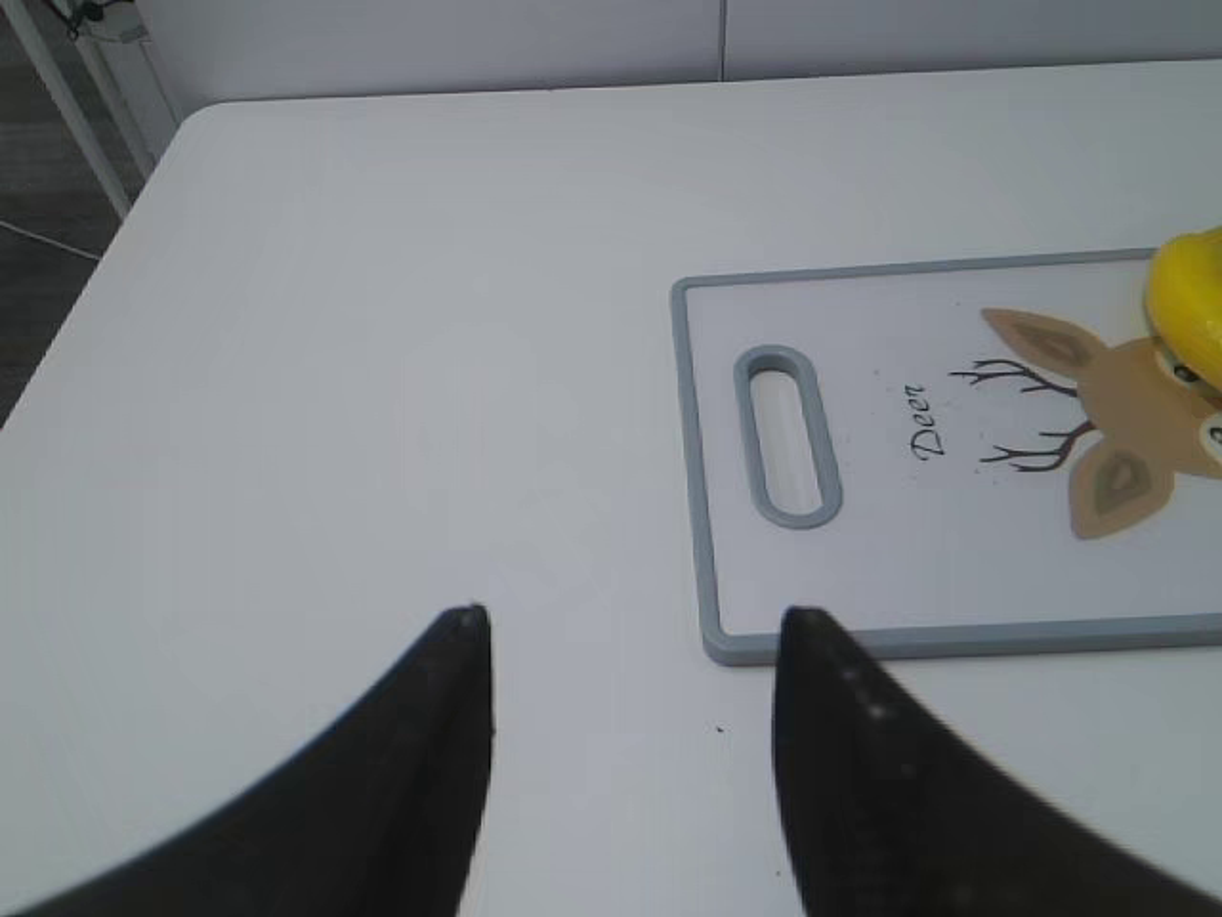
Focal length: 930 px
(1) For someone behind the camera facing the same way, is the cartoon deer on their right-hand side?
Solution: yes
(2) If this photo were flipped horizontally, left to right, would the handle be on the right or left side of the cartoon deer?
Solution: right
